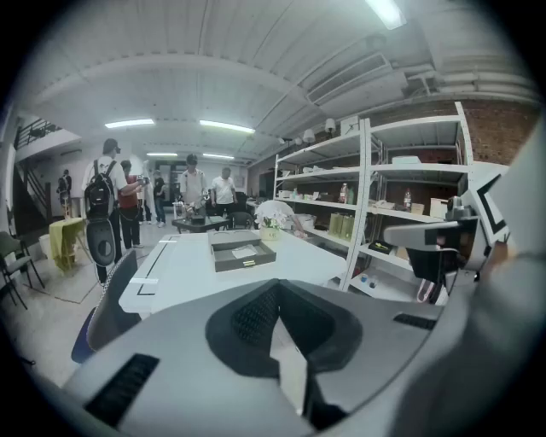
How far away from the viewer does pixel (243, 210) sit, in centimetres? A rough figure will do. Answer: about 445 cm
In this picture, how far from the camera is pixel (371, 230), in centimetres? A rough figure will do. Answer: about 157 cm
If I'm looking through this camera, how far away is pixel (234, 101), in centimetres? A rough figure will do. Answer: about 198 cm
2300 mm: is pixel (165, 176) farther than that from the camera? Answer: yes
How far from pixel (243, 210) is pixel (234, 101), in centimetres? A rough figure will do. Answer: about 323 cm
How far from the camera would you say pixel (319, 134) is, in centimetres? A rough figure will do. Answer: about 254 cm
